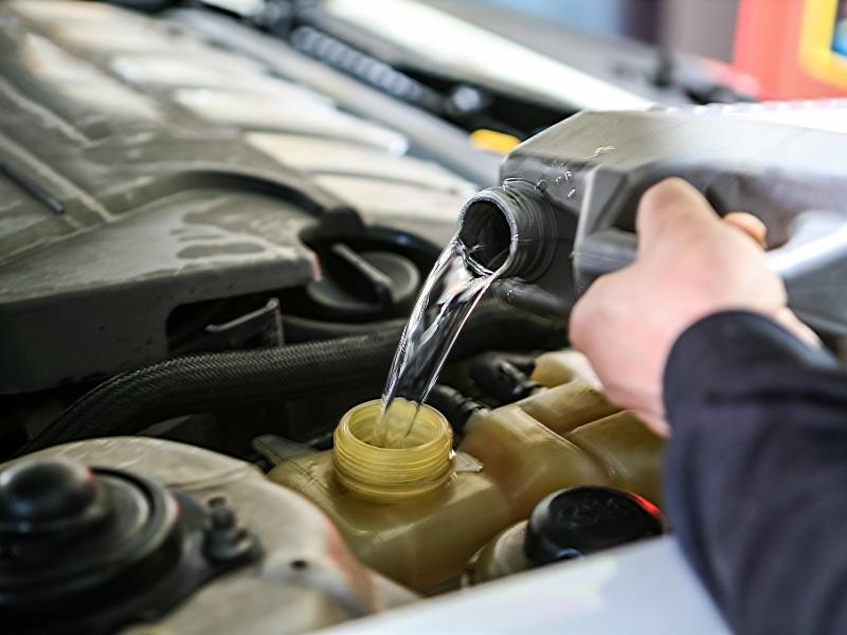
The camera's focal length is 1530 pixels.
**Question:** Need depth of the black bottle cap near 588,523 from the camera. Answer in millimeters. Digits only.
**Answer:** 768

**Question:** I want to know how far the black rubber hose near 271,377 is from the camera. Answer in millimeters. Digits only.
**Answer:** 929

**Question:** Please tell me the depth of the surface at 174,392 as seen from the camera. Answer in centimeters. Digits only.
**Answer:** 88.7

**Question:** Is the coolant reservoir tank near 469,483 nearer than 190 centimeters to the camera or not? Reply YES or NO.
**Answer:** YES

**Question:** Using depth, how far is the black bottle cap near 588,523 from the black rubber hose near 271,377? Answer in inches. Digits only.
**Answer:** 9.7

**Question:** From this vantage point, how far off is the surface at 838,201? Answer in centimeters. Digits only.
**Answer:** 78.5

